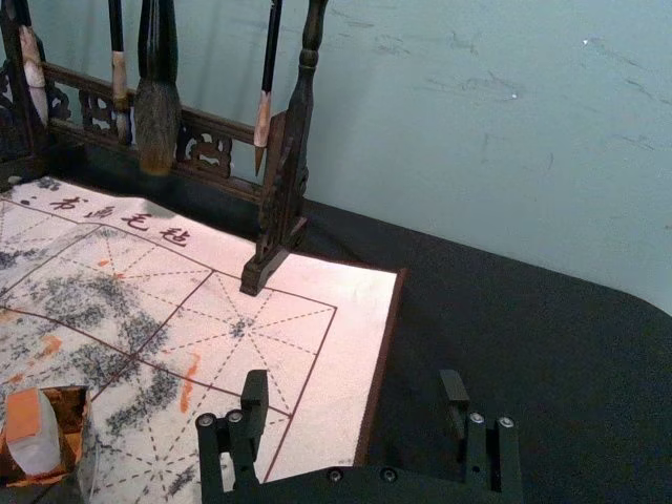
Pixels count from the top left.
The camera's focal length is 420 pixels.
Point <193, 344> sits twenty-six centimetres from the camera.
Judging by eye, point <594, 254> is forty-one centimetres from the camera.
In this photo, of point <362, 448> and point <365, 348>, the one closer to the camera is point <362, 448>.
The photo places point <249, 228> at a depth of thirty-eight centimetres.
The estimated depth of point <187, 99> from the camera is forty-four centimetres.
